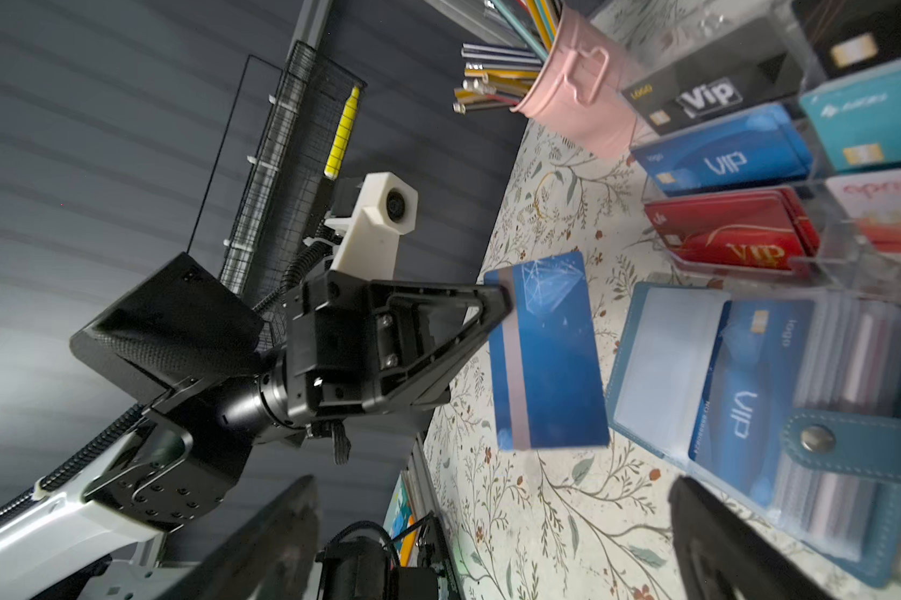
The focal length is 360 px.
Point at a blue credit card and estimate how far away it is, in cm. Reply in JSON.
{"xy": [761, 335], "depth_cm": 17.7}
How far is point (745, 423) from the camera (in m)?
0.171
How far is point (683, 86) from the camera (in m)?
0.187
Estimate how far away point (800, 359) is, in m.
0.155
